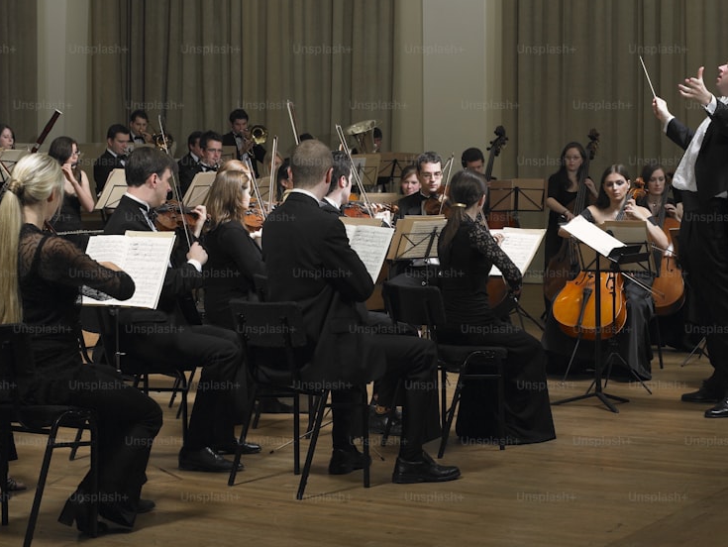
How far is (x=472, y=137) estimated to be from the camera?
1223cm

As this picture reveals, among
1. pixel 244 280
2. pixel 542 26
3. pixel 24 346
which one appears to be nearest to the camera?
pixel 24 346

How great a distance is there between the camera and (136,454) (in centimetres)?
383

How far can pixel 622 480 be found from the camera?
459cm

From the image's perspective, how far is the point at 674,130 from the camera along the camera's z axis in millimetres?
5904

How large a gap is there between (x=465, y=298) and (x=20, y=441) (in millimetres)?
2020

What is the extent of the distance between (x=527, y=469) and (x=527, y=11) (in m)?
7.95

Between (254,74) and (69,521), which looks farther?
(254,74)

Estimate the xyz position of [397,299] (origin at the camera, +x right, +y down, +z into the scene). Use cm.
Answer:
(14, 11, 500)

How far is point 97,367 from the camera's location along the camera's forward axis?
4.00 m

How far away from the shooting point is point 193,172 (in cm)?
1057

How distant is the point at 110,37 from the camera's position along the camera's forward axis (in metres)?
13.6

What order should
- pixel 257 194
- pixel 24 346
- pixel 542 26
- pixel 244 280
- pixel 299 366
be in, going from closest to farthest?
pixel 24 346 → pixel 299 366 → pixel 244 280 → pixel 257 194 → pixel 542 26

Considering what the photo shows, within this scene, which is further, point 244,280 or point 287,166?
point 287,166

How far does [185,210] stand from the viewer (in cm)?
560

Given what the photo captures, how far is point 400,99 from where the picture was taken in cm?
1254

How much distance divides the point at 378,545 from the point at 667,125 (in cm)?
294

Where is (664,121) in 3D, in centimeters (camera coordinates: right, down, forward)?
(141, -71, 575)

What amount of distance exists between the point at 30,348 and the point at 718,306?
134 inches

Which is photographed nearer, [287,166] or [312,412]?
[312,412]

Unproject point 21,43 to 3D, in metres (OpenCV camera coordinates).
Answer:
(-3.64, -2.44, 13.02)

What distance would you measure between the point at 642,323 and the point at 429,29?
20.3 ft

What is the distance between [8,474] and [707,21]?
28.0ft
